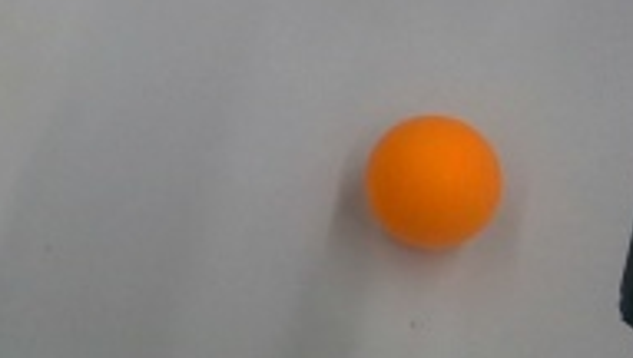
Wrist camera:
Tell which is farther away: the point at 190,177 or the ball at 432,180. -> point at 190,177
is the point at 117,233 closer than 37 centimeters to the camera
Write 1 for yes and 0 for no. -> 1
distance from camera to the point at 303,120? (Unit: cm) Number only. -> 26.7
